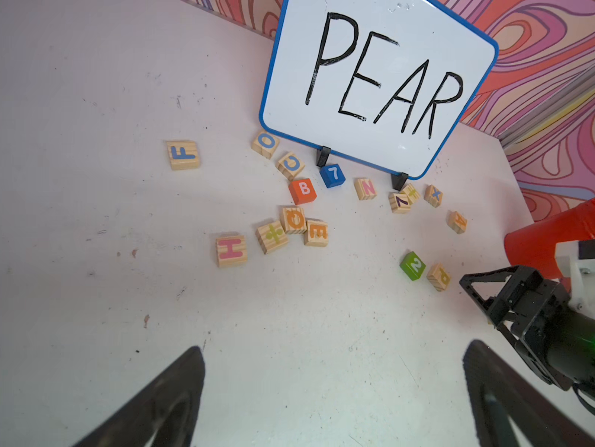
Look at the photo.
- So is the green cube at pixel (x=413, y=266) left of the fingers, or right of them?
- right
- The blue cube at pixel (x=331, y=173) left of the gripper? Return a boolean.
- false
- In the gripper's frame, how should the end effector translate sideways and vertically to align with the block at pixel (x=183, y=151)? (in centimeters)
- left by 16.4 cm, up by 2.3 cm
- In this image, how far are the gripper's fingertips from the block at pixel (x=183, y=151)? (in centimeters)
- 28.6 cm
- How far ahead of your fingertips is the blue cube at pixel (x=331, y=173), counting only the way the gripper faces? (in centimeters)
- 30.6 cm
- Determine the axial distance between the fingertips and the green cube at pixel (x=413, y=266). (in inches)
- 9.6 in
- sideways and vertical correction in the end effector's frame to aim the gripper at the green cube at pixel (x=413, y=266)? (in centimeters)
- right by 13.6 cm, down by 14.1 cm
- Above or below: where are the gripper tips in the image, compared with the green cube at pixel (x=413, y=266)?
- below
